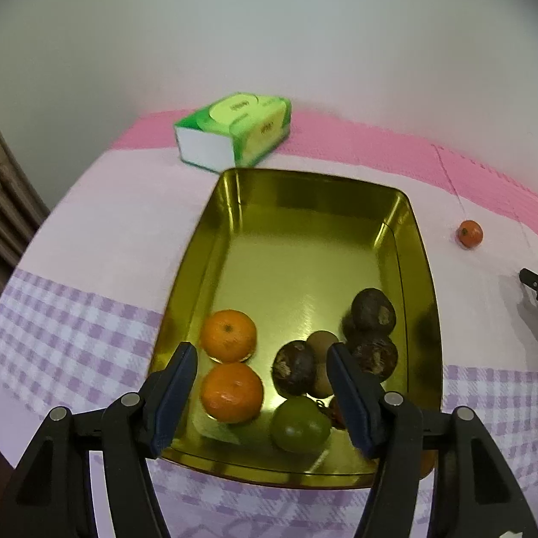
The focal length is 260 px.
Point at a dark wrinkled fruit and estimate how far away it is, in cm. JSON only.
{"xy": [292, 372], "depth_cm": 15.0}
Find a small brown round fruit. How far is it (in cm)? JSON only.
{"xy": [471, 234], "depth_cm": 22.6}
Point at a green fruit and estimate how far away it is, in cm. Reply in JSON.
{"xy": [300, 429], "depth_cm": 13.3}
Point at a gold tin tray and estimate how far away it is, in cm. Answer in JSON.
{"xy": [283, 248], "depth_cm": 23.8}
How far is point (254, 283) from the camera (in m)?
0.220
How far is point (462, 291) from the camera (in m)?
0.212
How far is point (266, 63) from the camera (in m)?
0.333
